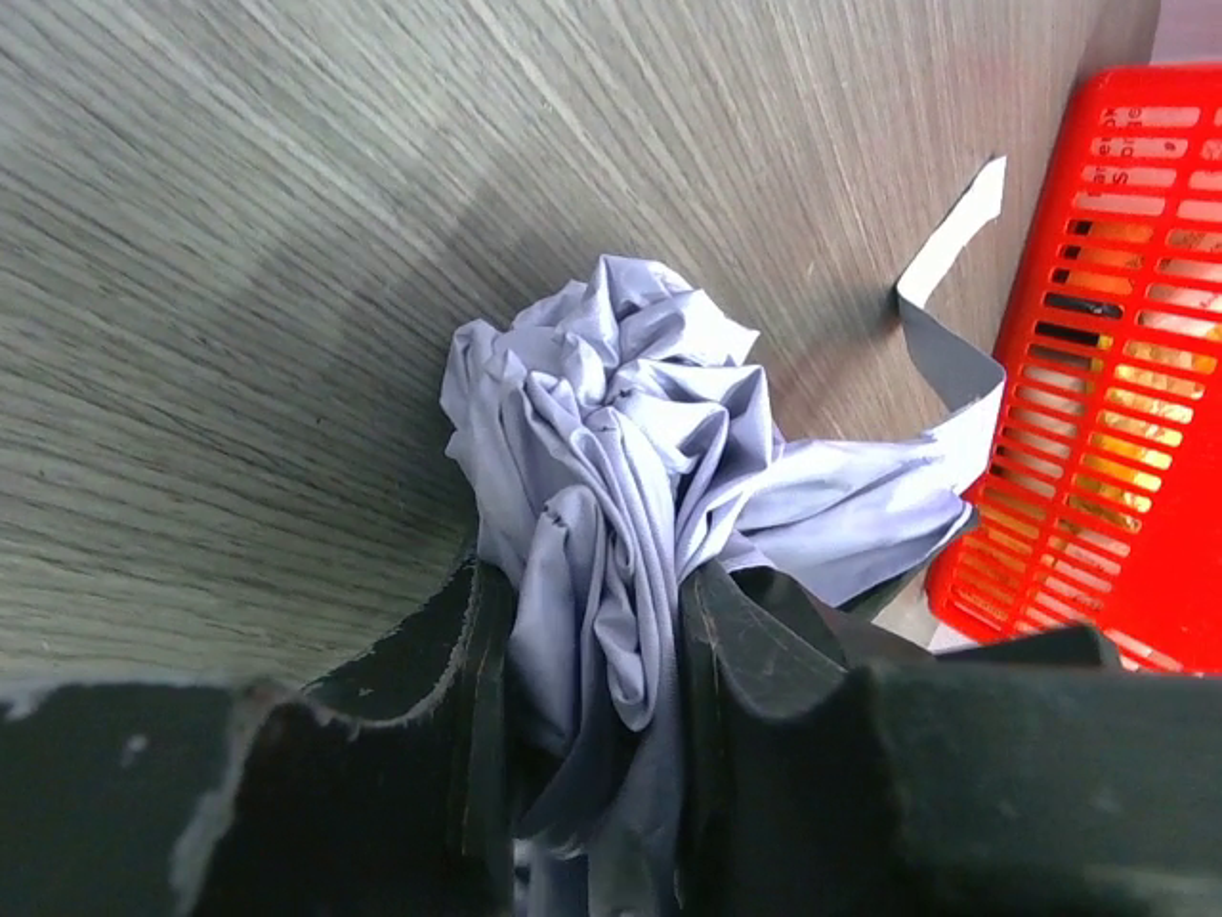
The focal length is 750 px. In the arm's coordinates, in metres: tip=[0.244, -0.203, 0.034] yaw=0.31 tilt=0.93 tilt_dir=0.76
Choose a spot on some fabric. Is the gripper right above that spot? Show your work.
Fabric: pixel (625, 459)
Spot straight below the gripper: (508, 510)
Gap right in the picture: about -0.014 m, after correcting for the viewing angle (in raw pixels, the point is right of the landing spot)
Gap up in the picture: about 0.034 m
Picture right, in the arm's axes = (cos(yaw), sin(yaw)) = (cos(0.31), sin(0.31)) = (0.952, 0.305)
Picture up, in the arm's axes = (-sin(yaw), cos(yaw)) = (-0.305, 0.952)
Move = gap right * picture right + gap up * picture up = -0.014 * (0.952, 0.305) + 0.034 * (-0.305, 0.952) = (-0.024, 0.028) m
New position = tip + move = (0.244, -0.203) + (-0.024, 0.028) = (0.220, -0.175) m
Length of the move = sqrt((-0.024)^2 + 0.028^2) = 0.037 m
Lined up (within 0.02 m)? 0.037 >= 0.02, so no
